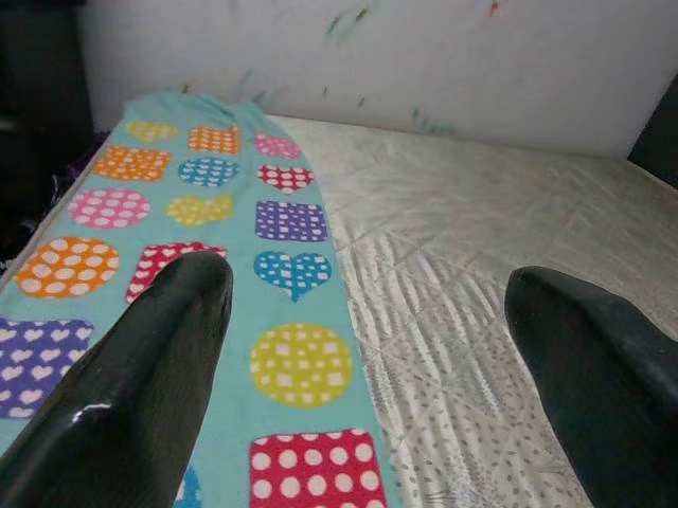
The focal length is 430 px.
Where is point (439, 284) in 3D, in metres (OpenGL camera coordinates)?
(0.166, -0.053, -0.754)

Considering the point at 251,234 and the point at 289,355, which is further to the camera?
the point at 251,234

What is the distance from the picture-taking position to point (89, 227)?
699 millimetres

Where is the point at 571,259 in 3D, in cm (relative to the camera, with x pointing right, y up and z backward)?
(48.5, -1.3, -91.7)

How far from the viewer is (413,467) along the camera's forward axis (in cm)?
47.0

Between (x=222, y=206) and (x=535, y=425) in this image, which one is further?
(x=222, y=206)

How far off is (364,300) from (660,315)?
1.871 feet

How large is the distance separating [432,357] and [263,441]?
263mm

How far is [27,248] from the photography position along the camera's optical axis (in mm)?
630

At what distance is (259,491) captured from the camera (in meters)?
0.420

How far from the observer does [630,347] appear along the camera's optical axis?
2.56 inches

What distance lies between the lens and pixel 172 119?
1.087 metres

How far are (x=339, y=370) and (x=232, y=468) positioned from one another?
6.89 inches

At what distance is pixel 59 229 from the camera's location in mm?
679

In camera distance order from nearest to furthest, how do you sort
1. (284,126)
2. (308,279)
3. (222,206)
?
(308,279) < (222,206) < (284,126)

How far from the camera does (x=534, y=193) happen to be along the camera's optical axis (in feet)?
3.907

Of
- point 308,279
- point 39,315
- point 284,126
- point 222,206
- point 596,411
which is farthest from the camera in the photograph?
point 284,126

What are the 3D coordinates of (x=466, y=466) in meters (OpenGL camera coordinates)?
(0.137, -0.238, -0.482)

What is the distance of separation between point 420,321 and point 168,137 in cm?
73.3

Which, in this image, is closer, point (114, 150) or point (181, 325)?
point (181, 325)

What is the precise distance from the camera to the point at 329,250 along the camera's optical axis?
77.5cm
